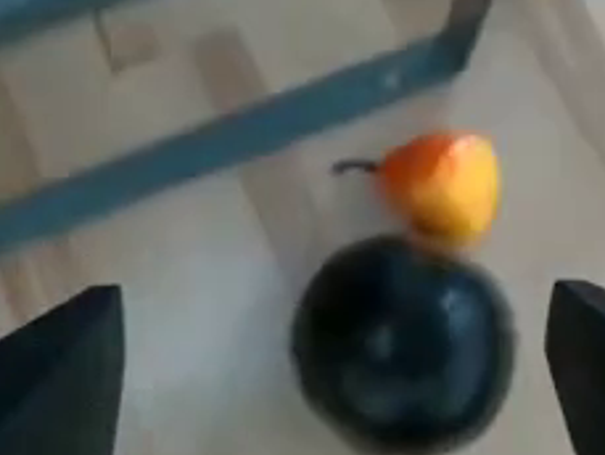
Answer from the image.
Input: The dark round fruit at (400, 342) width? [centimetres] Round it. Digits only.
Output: 5
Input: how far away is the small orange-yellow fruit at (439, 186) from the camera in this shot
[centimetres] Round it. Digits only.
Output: 23
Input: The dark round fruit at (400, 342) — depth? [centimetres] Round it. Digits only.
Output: 21
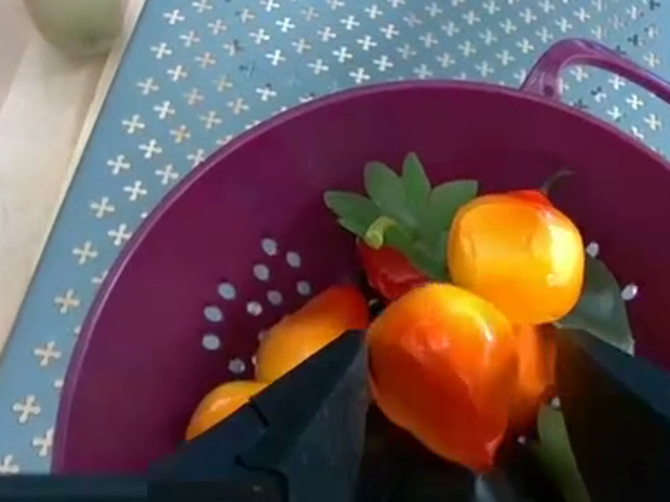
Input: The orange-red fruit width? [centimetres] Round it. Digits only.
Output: 3
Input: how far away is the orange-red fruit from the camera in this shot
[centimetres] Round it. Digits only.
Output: 10
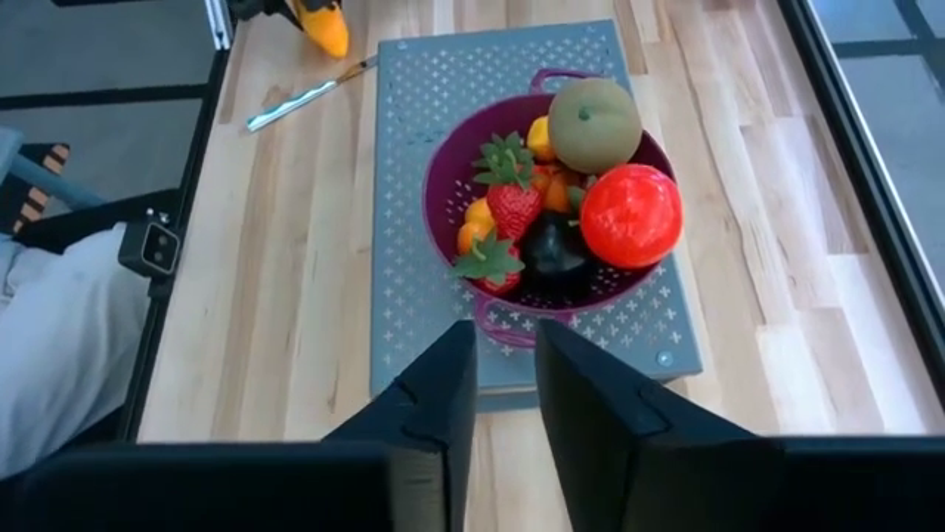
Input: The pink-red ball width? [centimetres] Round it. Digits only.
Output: 5
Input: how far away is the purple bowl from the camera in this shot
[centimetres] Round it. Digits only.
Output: 31
